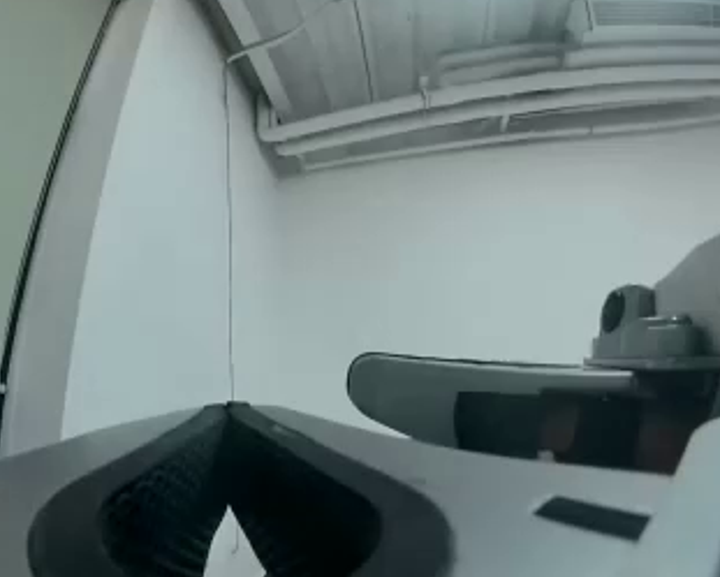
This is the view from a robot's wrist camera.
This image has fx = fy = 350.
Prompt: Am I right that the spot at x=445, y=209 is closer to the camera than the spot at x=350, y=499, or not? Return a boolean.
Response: false

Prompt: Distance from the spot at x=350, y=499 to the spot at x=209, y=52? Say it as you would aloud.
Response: one hundred seventy centimetres

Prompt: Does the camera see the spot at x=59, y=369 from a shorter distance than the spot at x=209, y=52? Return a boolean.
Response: true

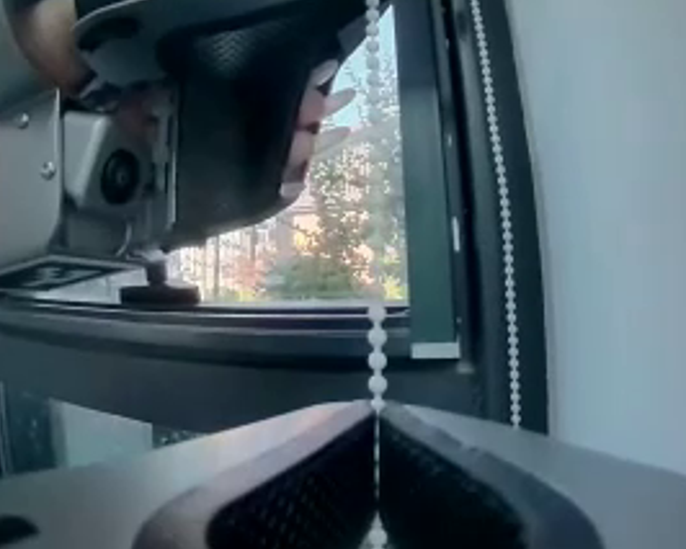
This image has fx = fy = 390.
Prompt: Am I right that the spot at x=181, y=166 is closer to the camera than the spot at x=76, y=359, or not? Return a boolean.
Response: true

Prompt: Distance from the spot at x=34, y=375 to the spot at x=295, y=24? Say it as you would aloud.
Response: forty-eight centimetres

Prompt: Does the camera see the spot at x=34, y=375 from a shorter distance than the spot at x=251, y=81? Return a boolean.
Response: false

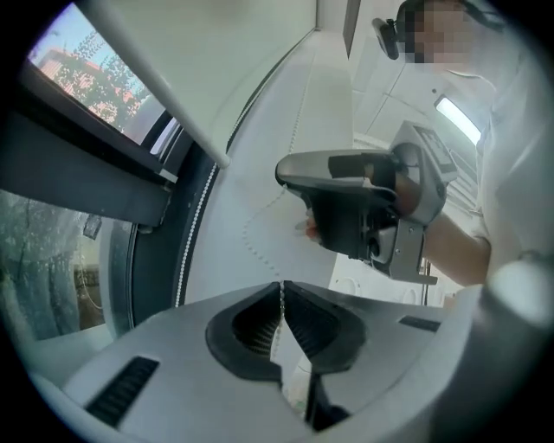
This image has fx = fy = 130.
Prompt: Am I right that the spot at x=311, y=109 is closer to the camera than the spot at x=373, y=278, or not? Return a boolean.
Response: true

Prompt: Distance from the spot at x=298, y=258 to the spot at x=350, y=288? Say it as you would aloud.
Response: one hundred sixty centimetres

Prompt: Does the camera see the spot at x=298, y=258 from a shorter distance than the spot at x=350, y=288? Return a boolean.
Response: true

